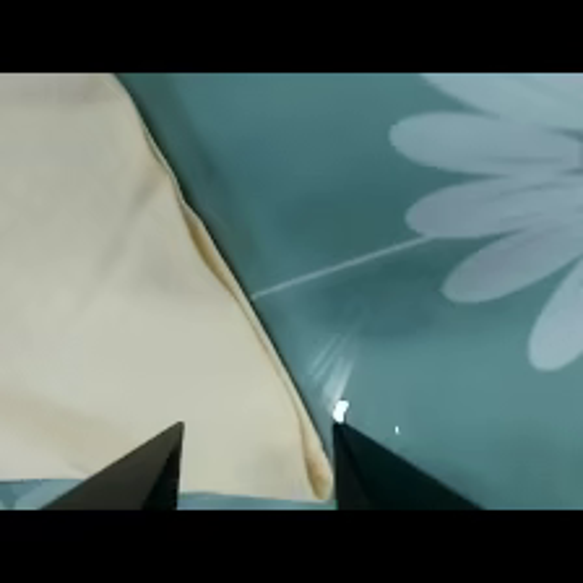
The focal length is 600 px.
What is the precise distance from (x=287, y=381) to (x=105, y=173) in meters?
0.100

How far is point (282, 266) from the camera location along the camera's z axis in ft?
0.651

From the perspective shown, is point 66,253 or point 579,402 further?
point 66,253

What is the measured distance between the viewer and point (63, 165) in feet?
0.716

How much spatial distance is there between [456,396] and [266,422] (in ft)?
0.252

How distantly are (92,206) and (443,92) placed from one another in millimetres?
131

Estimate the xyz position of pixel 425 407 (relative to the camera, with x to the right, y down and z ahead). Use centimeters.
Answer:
(5.8, 2.8, 19.9)

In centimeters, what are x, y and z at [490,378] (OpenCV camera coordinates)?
(7.2, 1.7, 18.2)

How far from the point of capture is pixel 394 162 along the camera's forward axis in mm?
162

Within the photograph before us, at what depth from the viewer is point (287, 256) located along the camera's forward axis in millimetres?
195

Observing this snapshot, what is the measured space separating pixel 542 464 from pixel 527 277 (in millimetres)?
66

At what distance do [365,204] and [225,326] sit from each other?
0.242 feet

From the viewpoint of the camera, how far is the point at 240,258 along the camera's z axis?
0.205 meters

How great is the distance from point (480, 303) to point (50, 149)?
0.515ft

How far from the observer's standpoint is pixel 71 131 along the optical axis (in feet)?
0.685

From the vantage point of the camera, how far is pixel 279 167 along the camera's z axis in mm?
180

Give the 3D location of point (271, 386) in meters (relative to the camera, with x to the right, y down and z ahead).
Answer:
(0.007, 0.024, 0.224)

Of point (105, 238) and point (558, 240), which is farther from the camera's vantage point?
point (105, 238)

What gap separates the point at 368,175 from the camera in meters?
0.168

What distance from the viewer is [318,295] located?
0.197 metres
